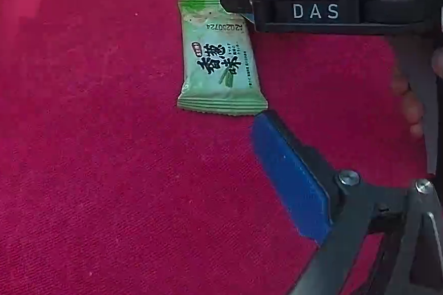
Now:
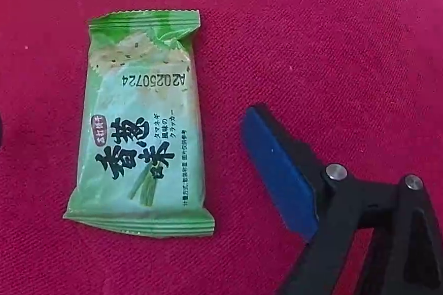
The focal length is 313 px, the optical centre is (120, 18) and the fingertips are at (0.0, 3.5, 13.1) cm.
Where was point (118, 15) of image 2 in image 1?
out of view
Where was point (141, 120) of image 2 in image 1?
[220, 45]
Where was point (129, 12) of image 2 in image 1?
out of view
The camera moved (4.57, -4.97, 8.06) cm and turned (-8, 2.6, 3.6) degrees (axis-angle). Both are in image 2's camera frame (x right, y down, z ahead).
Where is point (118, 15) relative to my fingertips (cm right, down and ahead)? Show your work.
Same point in image 1: out of view, so can't triangulate
Depth ≈ 14.7 cm
Right of the camera = (x - centre x) · depth / focal length = (118 - 120) · 14.7 / 313 = -0.1 cm
Down from the camera = (y - centre y) · depth / focal length = (15 - 18) · 14.7 / 313 = -0.1 cm
From the fingertips = (right, down, depth) - fingertips = (-0.1, -0.1, 14.7) - (0.0, 3.5, 13.1) = (-0.1, -3.6, 1.6) cm
Between the fingers? no
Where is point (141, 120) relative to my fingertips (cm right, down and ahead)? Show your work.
Same point in image 1: (220, 45)
Lens distortion: small
With the camera's turn undone = (220, 45) rotated by (8, -2.6, -3.6) degrees = (205, -5)
Disparity in y = -5 - 120 = -125 px
Pixels from centre = -5 - 18 = -23 px
Depth = (focal length · move down - pixels from centre · move ahead) / disparity = (313 · (-4.97) - (-23) · 8.06) / (-125) = (-1555.61 - (-185.38)) / (-125) = -1370.23 / (-125) = 11.0 cm
Right of the camera = (x - centre x) · depth / focal length = (141 - 120) · 11.0 / 313 = 0.7 cm
Down from the camera = (y - centre y) · depth / focal length = (120 - 18) · 11.0 / 313 = 3.6 cm
From the fingertips = (right, down, depth) - fingertips = (0.7, 3.6, 11.0) - (0.0, 3.5, 13.1) = (0.7, 0.1, -2.1) cm
Between the fingers? yes
